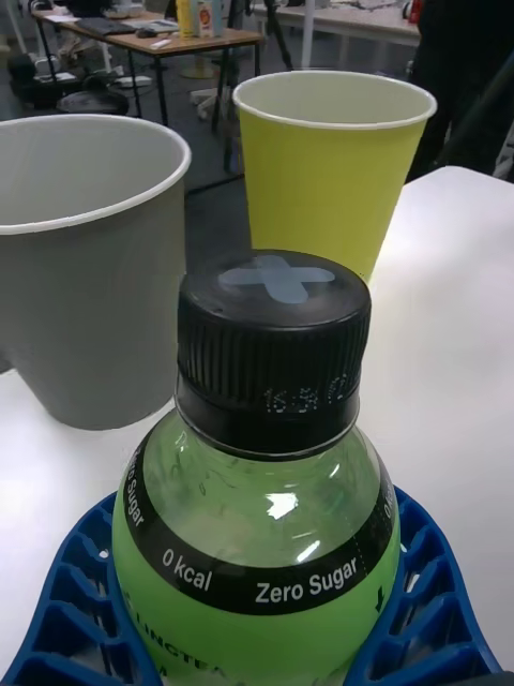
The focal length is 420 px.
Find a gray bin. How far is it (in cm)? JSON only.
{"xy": [81, 268], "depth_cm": 26.7}
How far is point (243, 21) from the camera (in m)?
2.715
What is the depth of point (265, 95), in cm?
49.3
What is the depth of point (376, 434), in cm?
40.8
